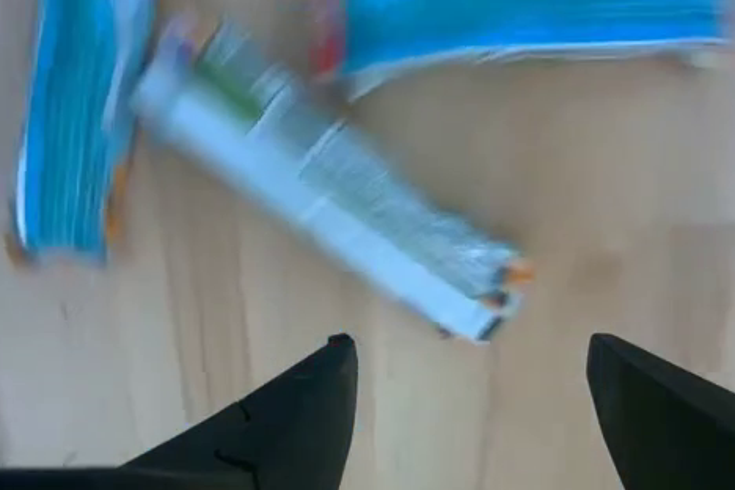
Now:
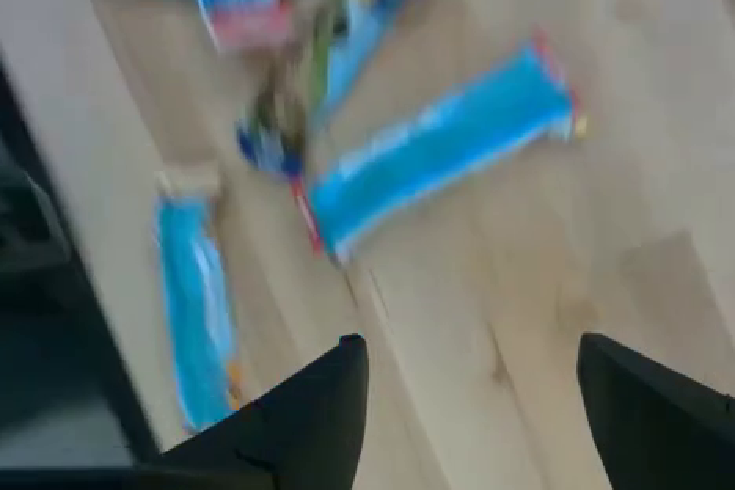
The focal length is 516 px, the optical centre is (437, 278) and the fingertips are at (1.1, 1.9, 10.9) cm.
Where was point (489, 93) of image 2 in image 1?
out of view
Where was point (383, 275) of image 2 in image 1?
[402, 133]
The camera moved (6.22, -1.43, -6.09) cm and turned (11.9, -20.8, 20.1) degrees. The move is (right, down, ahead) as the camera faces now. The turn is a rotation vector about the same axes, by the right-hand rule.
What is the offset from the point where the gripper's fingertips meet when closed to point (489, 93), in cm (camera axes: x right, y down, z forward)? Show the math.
Same point in image 1: out of view, so can't triangulate
Estimated depth ≈ 19.3 cm
Right of the camera = (x - centre x) * depth / focal length = (489 - 437) * 19.3 / 516 = 1.9 cm
Down from the camera = (y - centre y) * depth / focal length = (93 - 278) * 19.3 / 516 = -6.9 cm
From the fingertips = (right, down, depth) - fingertips = (1.9, -6.9, 19.3) - (1.1, 1.9, 10.9) = (0.8, -8.8, 8.4) cm
Is that point where the fingertips would close? no
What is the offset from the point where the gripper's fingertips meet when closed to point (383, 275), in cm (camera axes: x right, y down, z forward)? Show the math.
Same point in image 1: (402, 133)
Lens distortion: small
Without the rotation = (402, 133) rotated by (-11.9, 20.8, -20.1) degrees = (559, 228)
Disparity in x = 559 - 383 = 176 px
Pixels from centre = 559 - 437 = 122 px
Depth = (focal length * move right - pixels from centre * move ahead) / disparity = (516 * 6.22 - 122 * (-6.09)) / 176 = (3209.52 - (-742.98)) / 176 = 3952.5 / 176 = 22.5 cm
Right of the camera = (x - centre x) * depth / focal length = (383 - 437) * 22.5 / 516 = -2.4 cm
Down from the camera = (y - centre y) * depth / focal length = (275 - 278) * 22.5 / 516 = -0.1 cm
From the fingertips = (right, down, depth) - fingertips = (-2.4, -0.1, 22.5) - (1.1, 1.9, 10.9) = (-3.5, -2.0, 11.6) cm
Is that point where the fingertips would close? no
